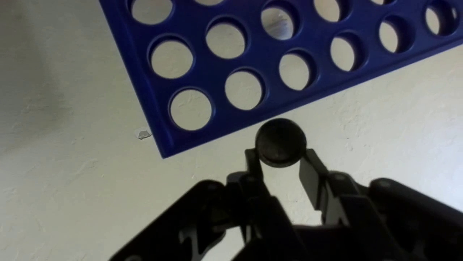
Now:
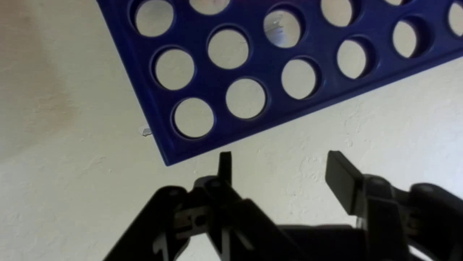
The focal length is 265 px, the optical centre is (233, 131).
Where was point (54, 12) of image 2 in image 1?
[49, 11]
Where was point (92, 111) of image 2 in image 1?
[85, 113]
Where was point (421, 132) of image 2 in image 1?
[418, 137]
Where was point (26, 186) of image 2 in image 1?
[10, 193]
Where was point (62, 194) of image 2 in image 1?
[49, 202]
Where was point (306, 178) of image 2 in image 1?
hidden
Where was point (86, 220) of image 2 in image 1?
[74, 230]
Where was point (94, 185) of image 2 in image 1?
[85, 191]
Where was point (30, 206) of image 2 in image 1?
[13, 215]
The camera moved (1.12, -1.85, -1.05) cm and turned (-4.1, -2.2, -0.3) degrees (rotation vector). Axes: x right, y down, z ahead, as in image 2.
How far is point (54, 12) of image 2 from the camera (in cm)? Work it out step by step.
Same point in image 1: (49, 11)
Lens distortion: small
With the camera's turn undone = (49, 11) rotated by (4.1, 2.2, 0.3) degrees = (58, -10)
Parallax in y = -10 − 12 = -22 px
Pixels from centre = -10 − 131 = -141 px
Depth = (focal length × move down − pixels from centre × move ahead) / parallax = (265 × (-1.85) − (-141) × (-1.05)) / (-22) = (-490.25 − 148.05) / (-22) = -638.3 / (-22) = 29.0 cm
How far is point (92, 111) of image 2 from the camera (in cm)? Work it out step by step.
Same point in image 1: (85, 113)
Lens distortion: small
With the camera's turn undone = (85, 113) rotated by (4.1, 2.2, 0.3) degrees = (97, 94)
Parallax in y = 94 − 111 = -17 px
Pixels from centre = 94 − 131 = -37 px
Depth = (focal length × move down − pixels from centre × move ahead) / parallax = (265 × (-1.85) − (-37) × (-1.05)) / (-17) = (-490.25 − 38.85) / (-17) = -529.1 / (-17) = 31.1 cm
